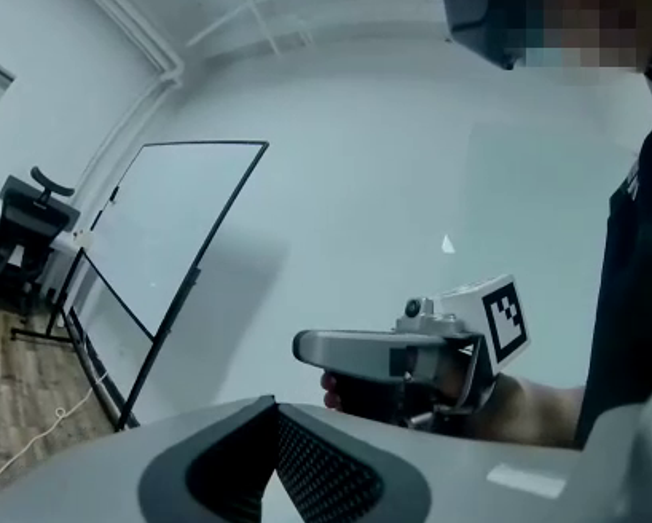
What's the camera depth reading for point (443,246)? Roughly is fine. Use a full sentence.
Point (443,246) has a depth from the camera of 625mm.

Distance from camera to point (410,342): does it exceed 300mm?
Nope.

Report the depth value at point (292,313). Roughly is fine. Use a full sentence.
The depth of point (292,313) is 858mm.

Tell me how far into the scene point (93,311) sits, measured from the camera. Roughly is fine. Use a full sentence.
The camera sees point (93,311) at a depth of 1387mm.

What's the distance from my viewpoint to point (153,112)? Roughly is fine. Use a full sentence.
In this image, the depth of point (153,112) is roughly 2030mm.

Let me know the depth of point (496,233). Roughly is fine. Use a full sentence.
From where the picture was taken, point (496,233) is about 537mm away.

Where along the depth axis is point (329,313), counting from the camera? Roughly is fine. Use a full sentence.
The distance from the camera to point (329,313) is 766mm.

